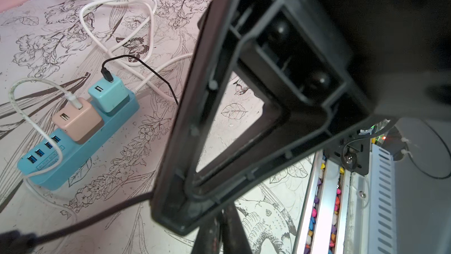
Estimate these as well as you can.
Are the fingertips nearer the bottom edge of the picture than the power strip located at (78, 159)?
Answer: yes
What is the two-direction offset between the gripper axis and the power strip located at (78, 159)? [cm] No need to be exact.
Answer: left 20, down 10
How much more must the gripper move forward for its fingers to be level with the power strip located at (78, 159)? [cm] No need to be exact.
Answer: 14
